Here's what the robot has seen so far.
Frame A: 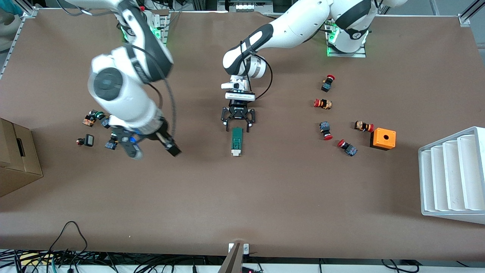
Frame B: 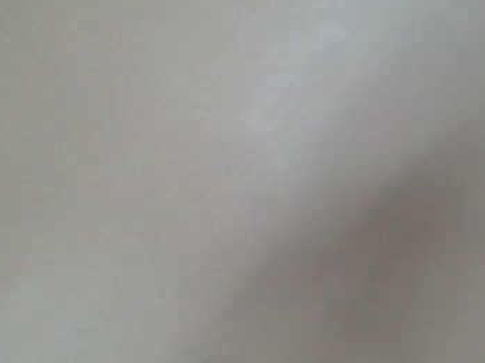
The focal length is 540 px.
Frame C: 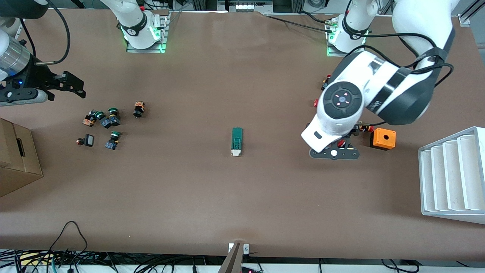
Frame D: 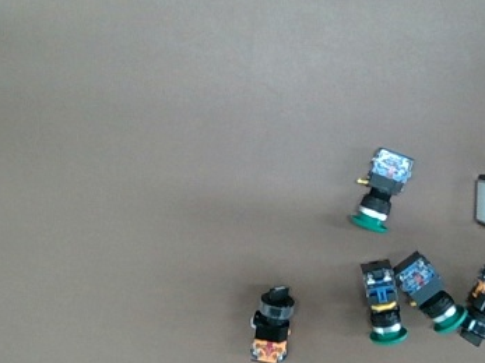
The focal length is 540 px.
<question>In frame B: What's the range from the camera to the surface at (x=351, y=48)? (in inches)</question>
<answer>about 15.2 inches</answer>
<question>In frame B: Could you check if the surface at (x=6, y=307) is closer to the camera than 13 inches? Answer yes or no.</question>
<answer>no</answer>
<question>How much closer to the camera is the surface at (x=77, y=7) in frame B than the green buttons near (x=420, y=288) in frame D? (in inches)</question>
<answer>3.4 inches</answer>
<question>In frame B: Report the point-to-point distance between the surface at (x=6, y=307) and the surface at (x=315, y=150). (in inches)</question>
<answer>about 11.3 inches</answer>
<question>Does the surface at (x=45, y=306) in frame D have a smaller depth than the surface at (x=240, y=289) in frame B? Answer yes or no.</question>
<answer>no</answer>
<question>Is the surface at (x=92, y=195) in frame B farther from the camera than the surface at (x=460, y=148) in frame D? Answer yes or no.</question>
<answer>no</answer>
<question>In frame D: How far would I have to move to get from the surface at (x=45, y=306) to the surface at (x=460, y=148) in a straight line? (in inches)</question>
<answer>about 18.2 inches</answer>
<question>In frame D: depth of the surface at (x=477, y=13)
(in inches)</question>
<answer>about 19.5 inches</answer>
